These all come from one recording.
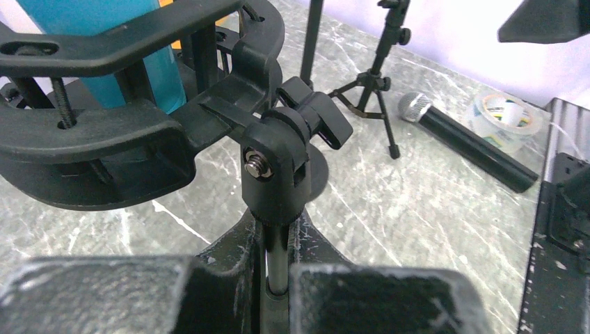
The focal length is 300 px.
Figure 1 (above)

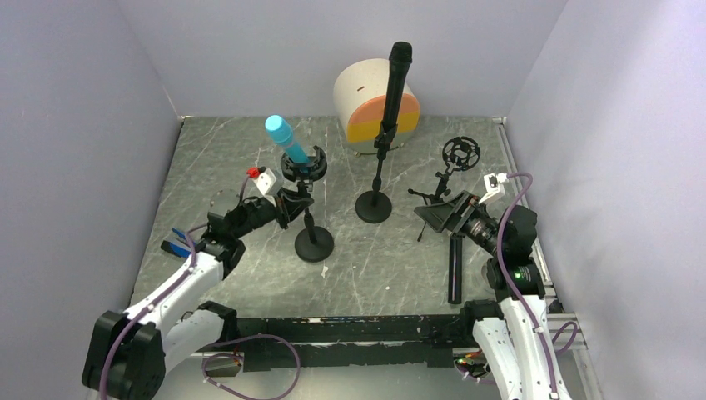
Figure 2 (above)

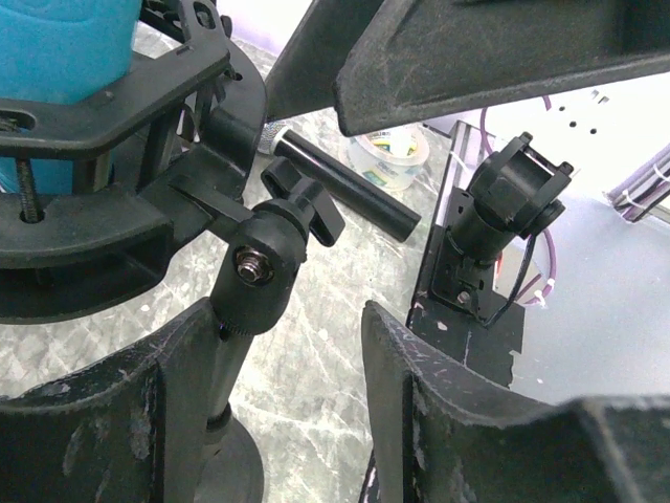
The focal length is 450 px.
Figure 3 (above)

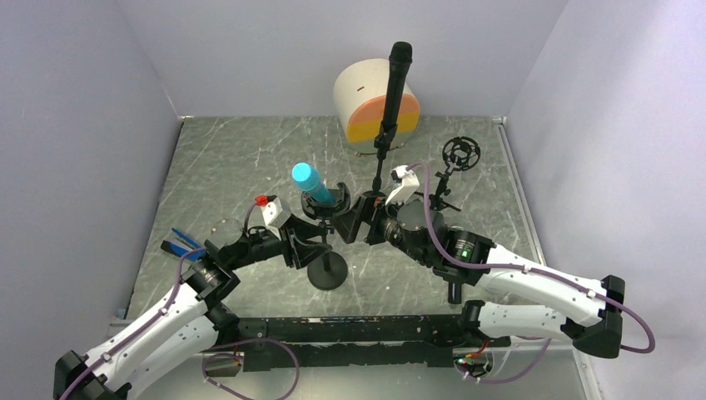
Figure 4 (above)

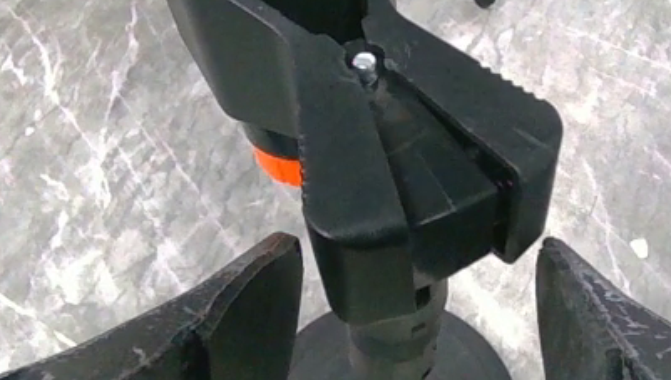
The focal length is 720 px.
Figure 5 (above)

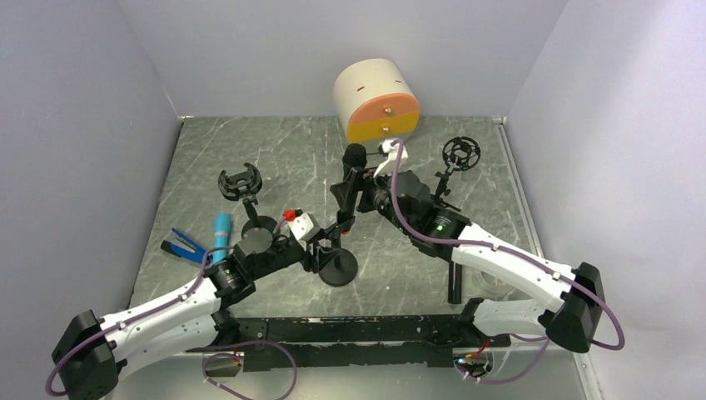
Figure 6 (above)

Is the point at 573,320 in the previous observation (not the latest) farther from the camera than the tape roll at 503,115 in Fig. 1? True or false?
False.
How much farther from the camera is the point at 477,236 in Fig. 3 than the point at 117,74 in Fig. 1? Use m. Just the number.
0.427
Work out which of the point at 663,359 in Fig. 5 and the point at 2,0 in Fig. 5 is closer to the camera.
point at 663,359 in Fig. 5
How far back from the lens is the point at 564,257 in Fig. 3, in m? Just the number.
0.611
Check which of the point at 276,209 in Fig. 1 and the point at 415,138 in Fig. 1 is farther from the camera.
point at 415,138 in Fig. 1
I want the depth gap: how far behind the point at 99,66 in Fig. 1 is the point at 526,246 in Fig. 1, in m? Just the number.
0.329
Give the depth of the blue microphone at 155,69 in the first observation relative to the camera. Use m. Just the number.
0.099
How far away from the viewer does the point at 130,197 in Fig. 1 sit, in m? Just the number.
0.085
